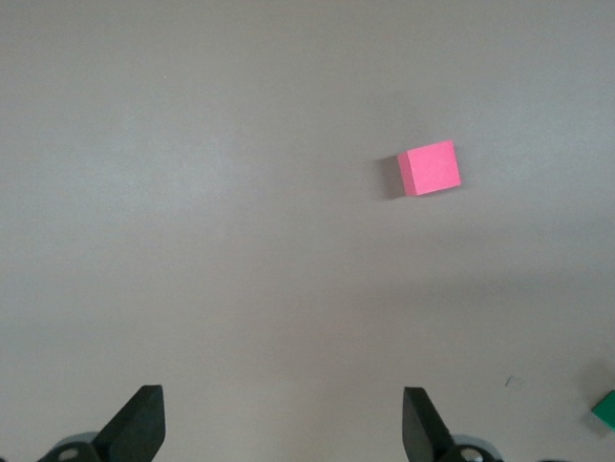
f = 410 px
gripper move toward the red cube located at column 428, row 169 ... 16.3 cm to the right, 14.2 cm up, 37.0 cm forward.
